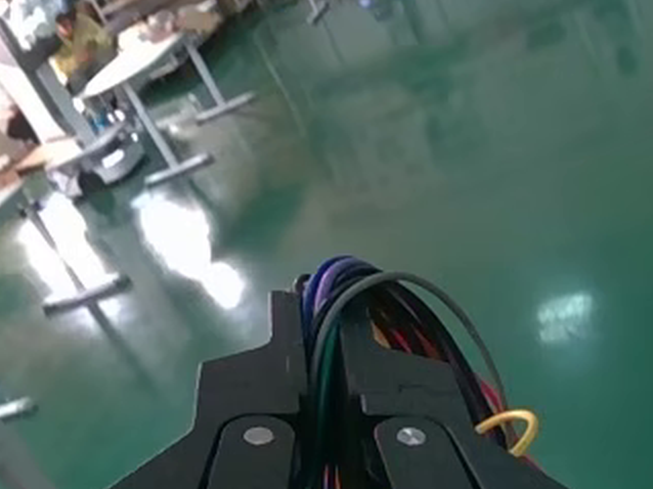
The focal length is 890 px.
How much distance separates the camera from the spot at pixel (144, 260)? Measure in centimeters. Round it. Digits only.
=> 450
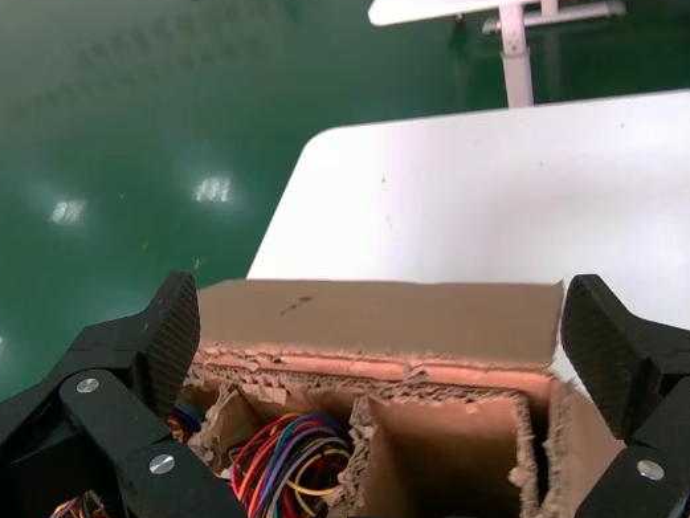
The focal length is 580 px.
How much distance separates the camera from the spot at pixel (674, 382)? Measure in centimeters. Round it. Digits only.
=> 11
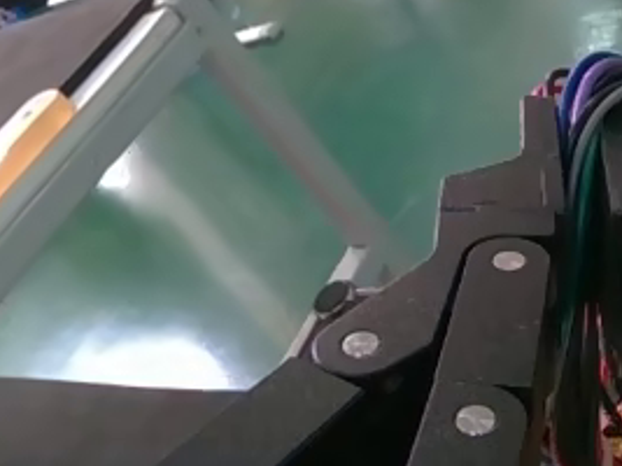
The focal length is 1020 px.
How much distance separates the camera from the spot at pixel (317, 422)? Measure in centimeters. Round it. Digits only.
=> 10
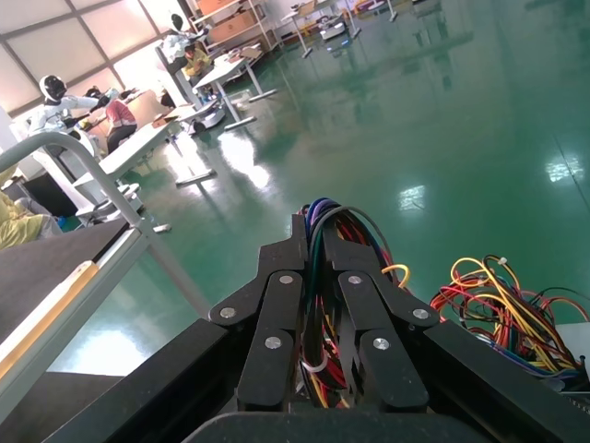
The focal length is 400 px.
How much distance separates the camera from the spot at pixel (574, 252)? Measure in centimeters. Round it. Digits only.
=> 170
